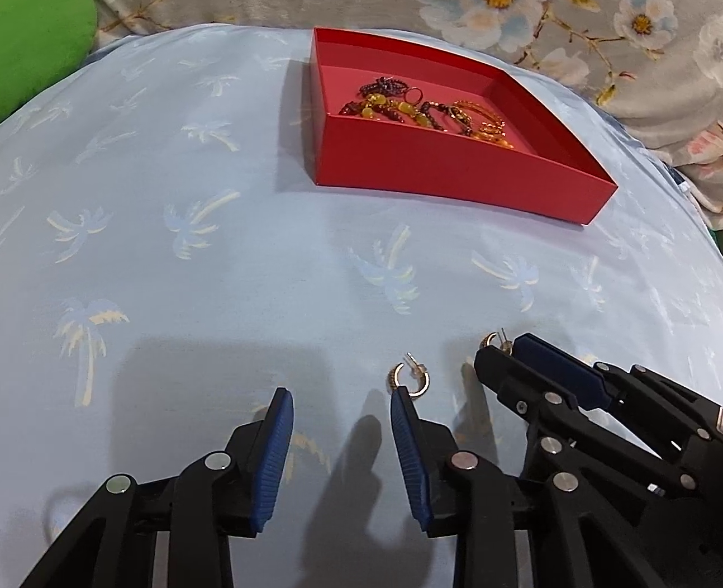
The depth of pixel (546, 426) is 96 mm.
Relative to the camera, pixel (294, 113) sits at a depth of 243 mm.
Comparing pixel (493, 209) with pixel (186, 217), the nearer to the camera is pixel (186, 217).
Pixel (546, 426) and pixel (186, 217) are 189 mm apart.
